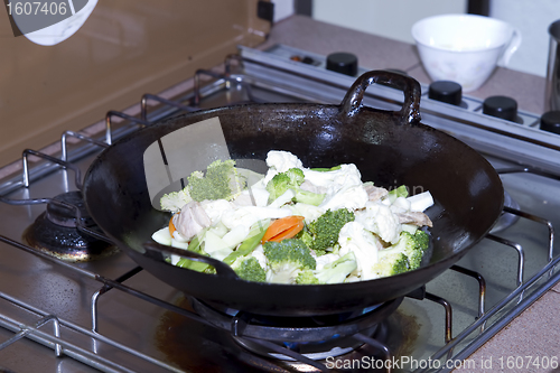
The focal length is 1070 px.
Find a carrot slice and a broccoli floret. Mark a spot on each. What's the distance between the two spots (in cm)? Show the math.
Carrot slice: pixel (283, 229), depth ≈ 86.0 cm
Broccoli floret: pixel (294, 185), depth ≈ 91.4 cm
Difference across the image ≈ 3.6 cm
Depth difference = 91.4 - 86.0 = 5.4 cm
Total distance = √(difference across the image² + depth difference²) = √(3.6² + 5.4²) = 6.5 cm
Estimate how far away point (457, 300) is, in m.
0.932
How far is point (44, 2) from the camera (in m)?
1.071
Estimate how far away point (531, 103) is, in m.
1.250
